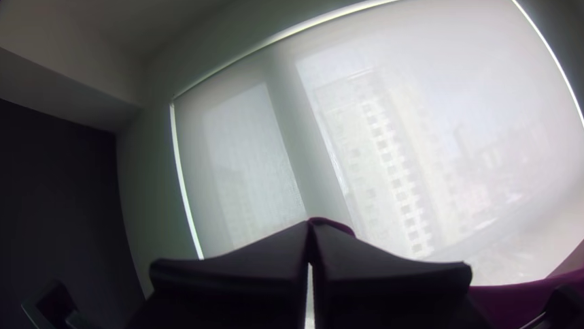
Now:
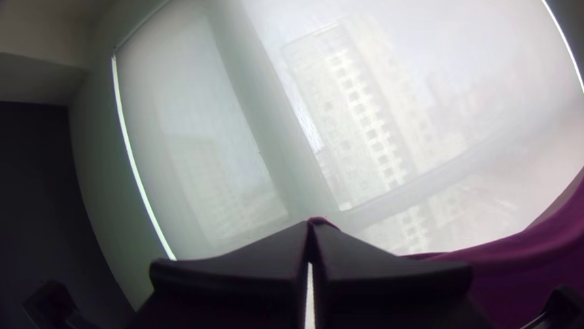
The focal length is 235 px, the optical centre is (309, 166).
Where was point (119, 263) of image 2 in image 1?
hidden
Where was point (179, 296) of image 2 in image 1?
on the gripper
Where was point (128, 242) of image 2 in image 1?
hidden
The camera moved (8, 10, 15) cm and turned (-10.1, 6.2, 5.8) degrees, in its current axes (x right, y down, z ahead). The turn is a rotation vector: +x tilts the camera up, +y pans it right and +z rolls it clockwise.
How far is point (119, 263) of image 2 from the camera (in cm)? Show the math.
In image 1: hidden, so can't triangulate
Estimated depth ≈ 78.6 cm
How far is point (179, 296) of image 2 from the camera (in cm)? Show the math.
In image 1: it moves with the camera, so can't triangulate
Estimated depth ≈ 3.9 cm
